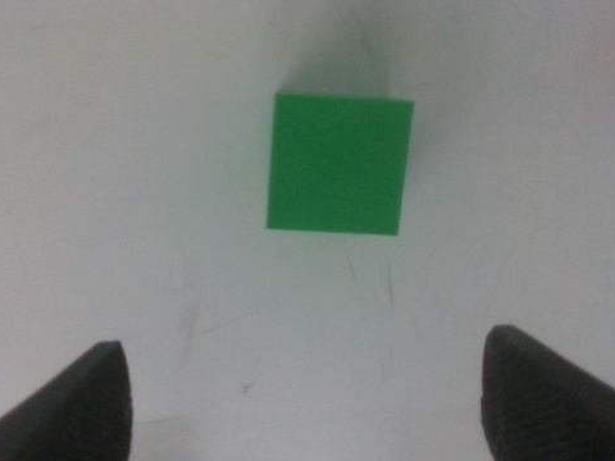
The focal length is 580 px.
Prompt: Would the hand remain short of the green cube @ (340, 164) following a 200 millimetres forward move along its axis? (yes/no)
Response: no

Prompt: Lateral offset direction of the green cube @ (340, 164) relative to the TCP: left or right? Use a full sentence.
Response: To grasp the green cube @ (340, 164), the jaws have to slide right.

